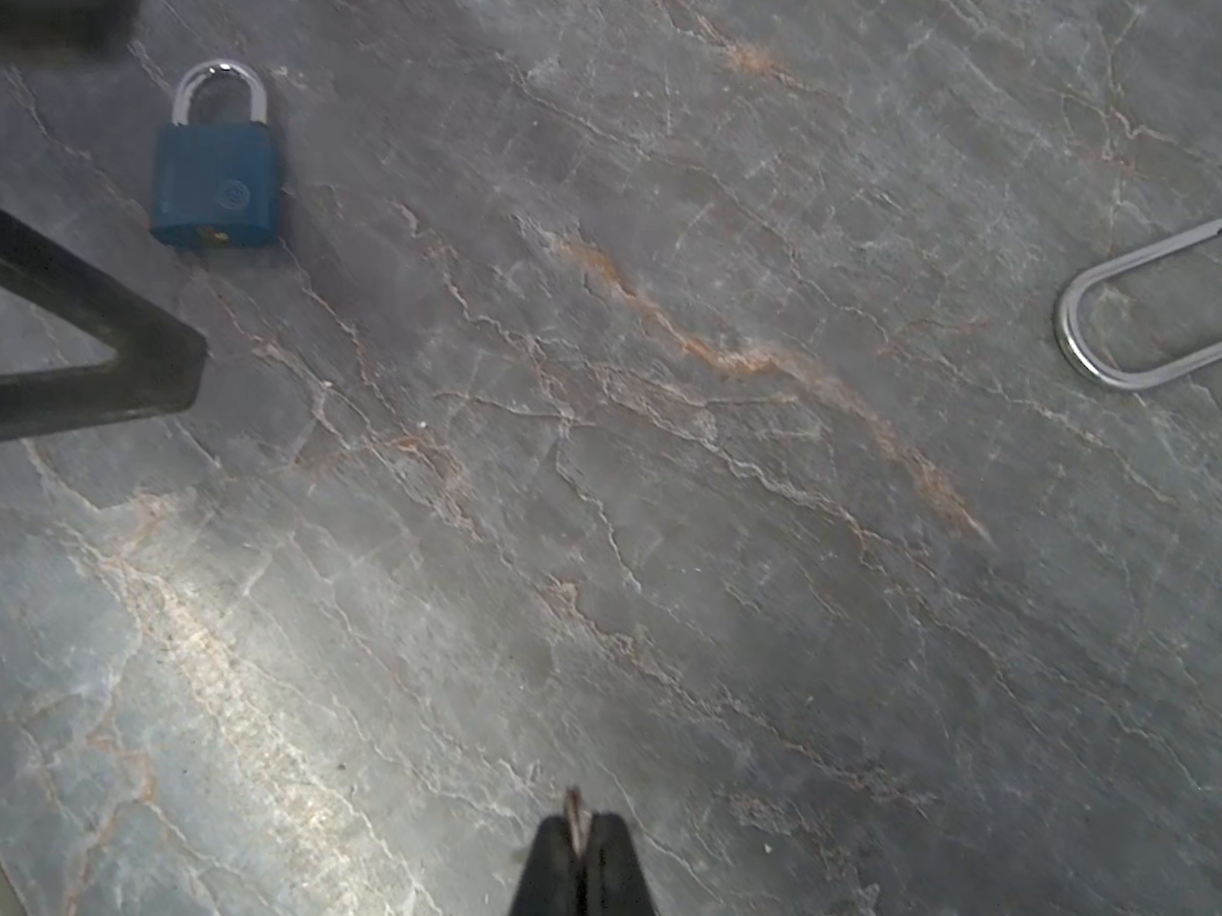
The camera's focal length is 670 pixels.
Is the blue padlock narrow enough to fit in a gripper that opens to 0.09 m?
Yes

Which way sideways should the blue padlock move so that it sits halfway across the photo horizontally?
Right

